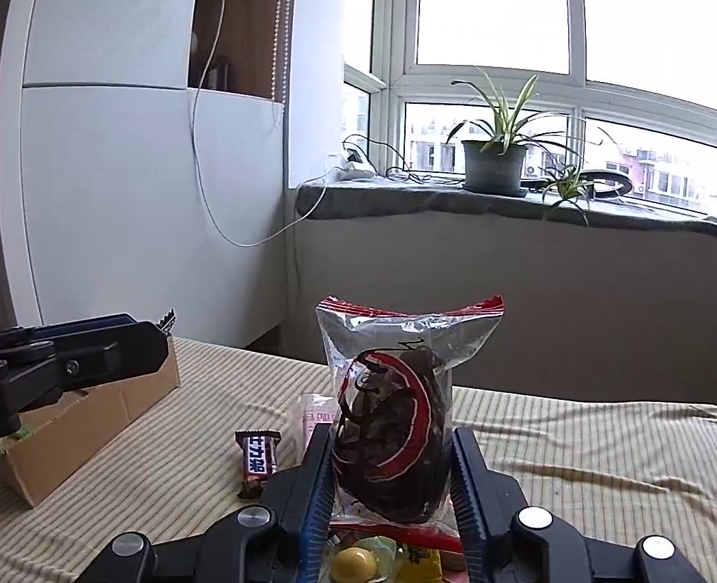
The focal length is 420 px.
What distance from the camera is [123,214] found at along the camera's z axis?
21.15 inches

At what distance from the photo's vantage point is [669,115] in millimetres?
1129

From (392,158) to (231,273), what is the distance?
3.159 feet

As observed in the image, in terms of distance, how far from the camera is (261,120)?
32.03 inches

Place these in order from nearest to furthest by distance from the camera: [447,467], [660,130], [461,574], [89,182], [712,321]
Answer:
[447,467] → [461,574] → [89,182] → [712,321] → [660,130]

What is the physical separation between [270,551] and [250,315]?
83.9cm

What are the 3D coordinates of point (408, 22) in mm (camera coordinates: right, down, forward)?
(172, -1048, 1382)

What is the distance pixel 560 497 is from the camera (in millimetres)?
283

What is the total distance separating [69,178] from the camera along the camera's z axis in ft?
1.422

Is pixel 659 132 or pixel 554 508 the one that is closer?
pixel 554 508

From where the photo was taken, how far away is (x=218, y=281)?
30.19 inches

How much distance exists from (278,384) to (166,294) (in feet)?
0.993

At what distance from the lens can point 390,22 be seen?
1392 mm

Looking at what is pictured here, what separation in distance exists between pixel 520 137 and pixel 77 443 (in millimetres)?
900

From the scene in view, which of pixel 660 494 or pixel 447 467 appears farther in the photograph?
pixel 660 494

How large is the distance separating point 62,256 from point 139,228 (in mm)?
145

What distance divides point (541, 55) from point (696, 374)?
121.5 centimetres

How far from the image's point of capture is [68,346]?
0.112 m

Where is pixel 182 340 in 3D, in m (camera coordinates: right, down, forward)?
(-0.254, 0.066, 0.567)

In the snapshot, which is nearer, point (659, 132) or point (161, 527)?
point (161, 527)

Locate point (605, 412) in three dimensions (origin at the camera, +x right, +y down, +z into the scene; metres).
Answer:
(0.267, 0.127, 0.386)

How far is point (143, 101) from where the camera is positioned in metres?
0.524

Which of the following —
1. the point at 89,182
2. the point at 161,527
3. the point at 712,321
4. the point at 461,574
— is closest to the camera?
the point at 461,574
